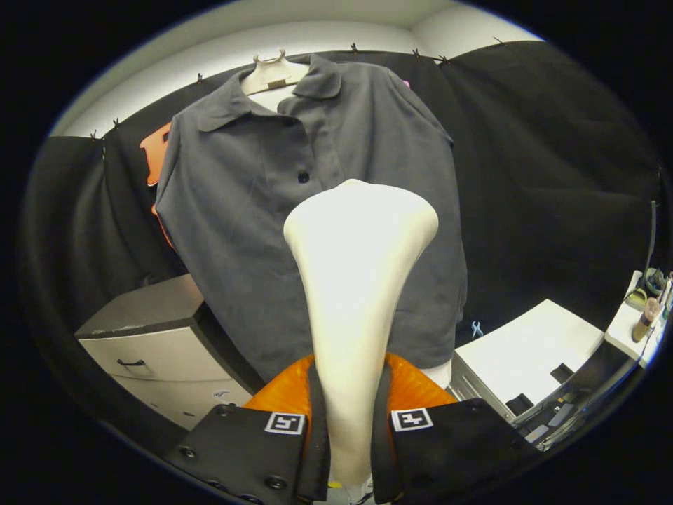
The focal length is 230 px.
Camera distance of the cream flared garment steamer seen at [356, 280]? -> 11.7 centimeters
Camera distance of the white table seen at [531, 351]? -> 51.6 centimeters
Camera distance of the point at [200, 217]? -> 27.4 centimeters
